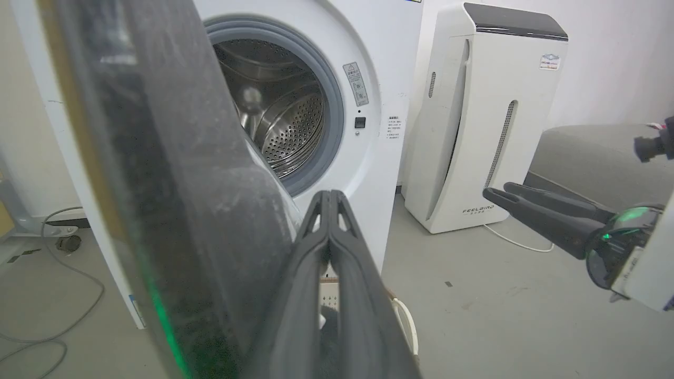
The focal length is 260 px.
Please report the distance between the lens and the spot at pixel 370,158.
The spot at pixel 370,158 sits about 21.5 in away.

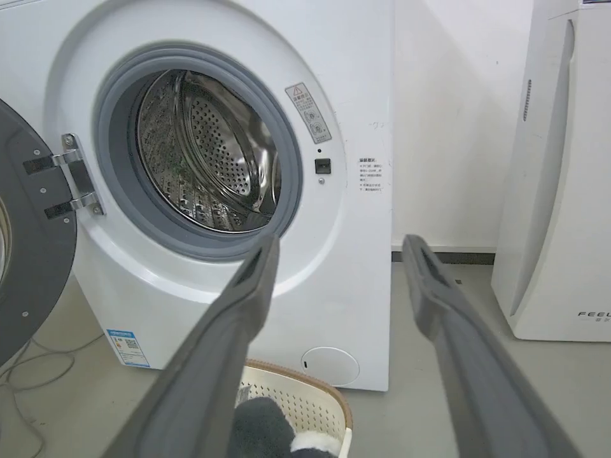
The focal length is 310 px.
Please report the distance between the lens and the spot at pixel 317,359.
The spot at pixel 317,359 sits about 23.5 in away.

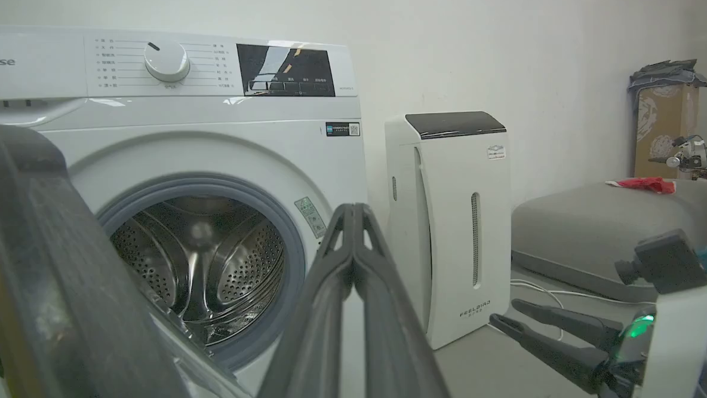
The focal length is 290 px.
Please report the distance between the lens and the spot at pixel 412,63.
The spot at pixel 412,63 sits about 45.3 in away.

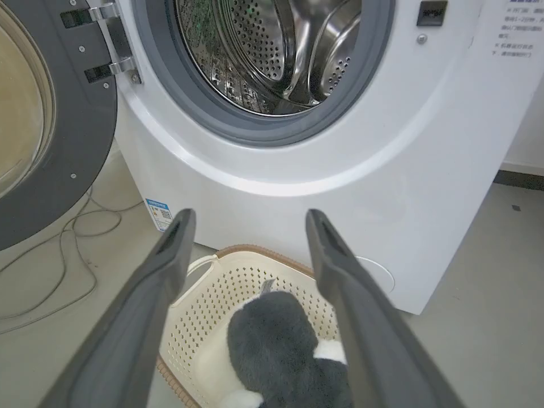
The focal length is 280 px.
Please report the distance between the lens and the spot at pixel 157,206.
The spot at pixel 157,206 sits about 24.6 in away.

